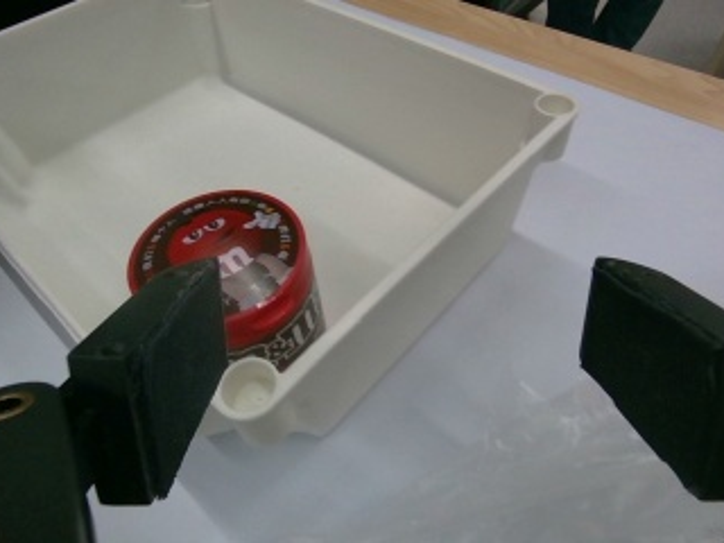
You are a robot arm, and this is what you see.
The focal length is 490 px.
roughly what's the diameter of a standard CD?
About 12 cm

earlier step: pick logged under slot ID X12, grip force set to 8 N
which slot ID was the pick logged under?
Slot X12

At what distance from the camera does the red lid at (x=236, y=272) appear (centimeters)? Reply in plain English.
Looks like 16.8 cm.

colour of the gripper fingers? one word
Black

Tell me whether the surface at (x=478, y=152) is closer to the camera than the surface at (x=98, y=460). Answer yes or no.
No

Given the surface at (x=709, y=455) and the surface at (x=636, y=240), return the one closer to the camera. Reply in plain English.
The surface at (x=709, y=455) is closer.

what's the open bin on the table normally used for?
It's used for holding and sorting loose items.

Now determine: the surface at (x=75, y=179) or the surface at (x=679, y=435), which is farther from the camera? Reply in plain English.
The surface at (x=75, y=179) is further away.

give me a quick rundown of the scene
A round container with a cartoon character on its red lid sits in a corner of an off-white open bin. The bin is on a pale table with some clear plastic film lying on it. Two dark gripper fingers are in the foreground, one on each side.

